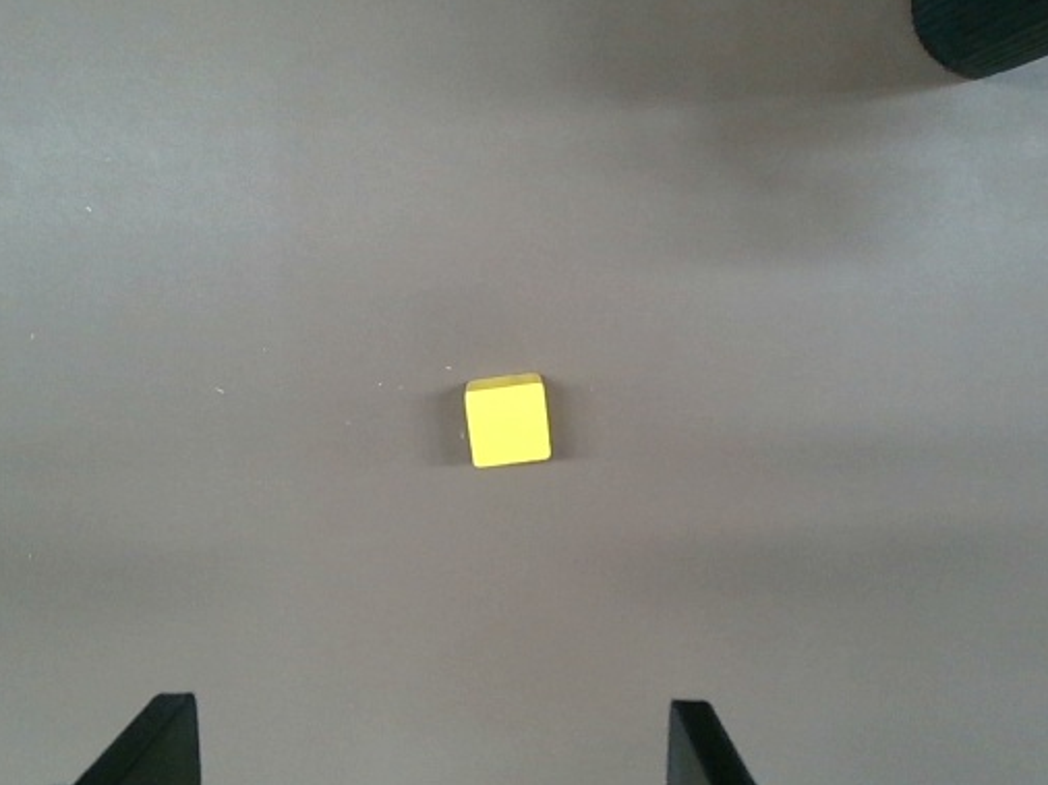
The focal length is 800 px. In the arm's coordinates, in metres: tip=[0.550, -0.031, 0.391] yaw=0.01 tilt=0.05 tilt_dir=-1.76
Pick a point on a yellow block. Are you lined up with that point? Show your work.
Yellow block: pixel (504, 404)
Spot straight below the gripper: (476, 437)
Error right in the picture ~ 0.017 m
Error up in the picture ~ 0.019 m
Picture right, in the arm's axes = (cos(yaw), sin(yaw)) = (cos(0.01), sin(0.01)) = (1.000, 0.010)
Picture up, in the arm's axes = (-sin(yaw), cos(yaw)) = (-0.010, 1.000)
Move = error right * picture right + error up * picture up = 0.017 * (1.000, 0.010) + 0.019 * (-0.010, 1.000) = (0.017, 0.019) m
New position = tip + move = (0.550, -0.031) + (0.017, 0.019) = (0.567, -0.012) m
Distance to move = sqrt(0.017**2 + 0.019**2) = 0.025 m
Lined up (within 0.02 m)? 0.025 >= 0.02, so no
